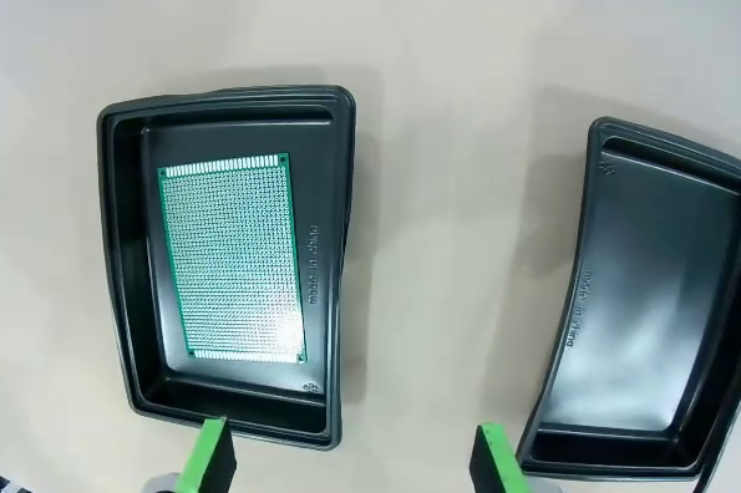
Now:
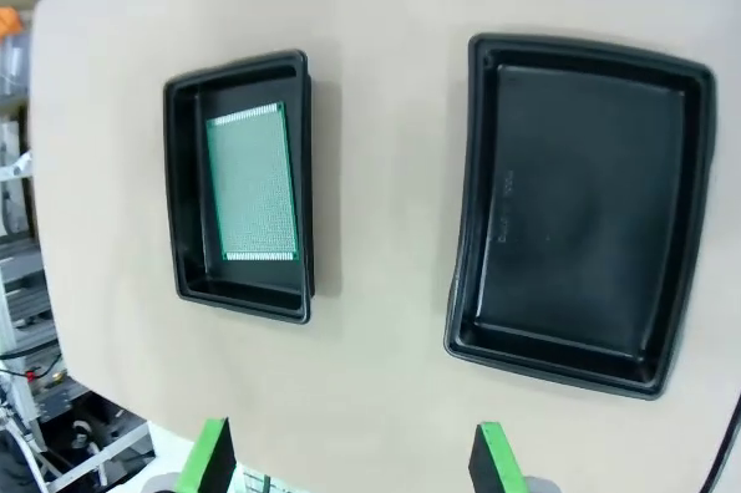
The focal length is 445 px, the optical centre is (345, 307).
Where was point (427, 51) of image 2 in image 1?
[507, 112]
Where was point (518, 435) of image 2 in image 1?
out of view
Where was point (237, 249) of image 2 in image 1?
[211, 346]
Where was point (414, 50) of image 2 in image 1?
[489, 107]
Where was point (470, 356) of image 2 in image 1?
[540, 470]
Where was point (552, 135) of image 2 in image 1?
[636, 232]
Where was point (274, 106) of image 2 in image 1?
[274, 158]
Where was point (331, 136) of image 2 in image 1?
[363, 208]
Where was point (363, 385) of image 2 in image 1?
[385, 490]
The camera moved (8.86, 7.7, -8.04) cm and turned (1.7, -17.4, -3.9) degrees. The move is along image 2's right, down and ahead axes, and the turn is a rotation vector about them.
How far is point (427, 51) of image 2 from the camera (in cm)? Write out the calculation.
Match in image 1: (507, 112)
Lens distortion: too large to triangulate
Depth by eye ≈ 24.3 cm
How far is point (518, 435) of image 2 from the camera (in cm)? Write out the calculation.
Match in image 1: out of view, so can't triangulate
Depth by eye ≈ 29.2 cm
